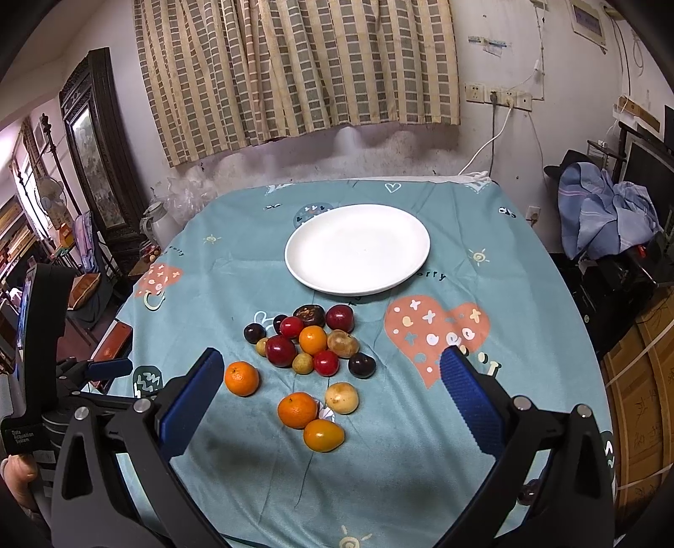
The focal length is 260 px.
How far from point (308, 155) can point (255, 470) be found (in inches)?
47.36

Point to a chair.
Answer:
[607, 210]

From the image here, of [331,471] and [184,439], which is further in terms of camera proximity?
[331,471]

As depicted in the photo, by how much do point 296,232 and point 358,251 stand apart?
128 millimetres

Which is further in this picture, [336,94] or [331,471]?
[336,94]

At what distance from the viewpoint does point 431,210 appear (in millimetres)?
525

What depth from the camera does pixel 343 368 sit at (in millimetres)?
312

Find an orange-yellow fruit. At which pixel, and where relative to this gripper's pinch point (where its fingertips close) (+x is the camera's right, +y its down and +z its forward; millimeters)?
(323,434), offset (-11, 124, 97)

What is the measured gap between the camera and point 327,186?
699mm

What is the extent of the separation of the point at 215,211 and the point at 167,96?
2.810 feet

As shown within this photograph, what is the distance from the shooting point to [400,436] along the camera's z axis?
234mm

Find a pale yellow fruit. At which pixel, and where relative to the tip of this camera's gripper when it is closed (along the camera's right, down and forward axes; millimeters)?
[341,396], offset (7, 93, 126)

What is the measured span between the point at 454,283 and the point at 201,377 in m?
0.37

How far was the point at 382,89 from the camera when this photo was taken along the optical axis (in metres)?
0.81

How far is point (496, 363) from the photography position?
10.39 inches

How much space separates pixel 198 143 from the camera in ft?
3.39

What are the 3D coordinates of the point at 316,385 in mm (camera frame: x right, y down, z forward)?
(-22, 134, 298)

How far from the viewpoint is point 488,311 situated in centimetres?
31.8

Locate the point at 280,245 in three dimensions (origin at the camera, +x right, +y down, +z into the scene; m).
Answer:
(-0.110, -0.062, 0.527)

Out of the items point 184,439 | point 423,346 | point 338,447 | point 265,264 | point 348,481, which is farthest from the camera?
point 265,264

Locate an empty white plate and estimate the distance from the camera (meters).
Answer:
(358,246), 0.482 meters
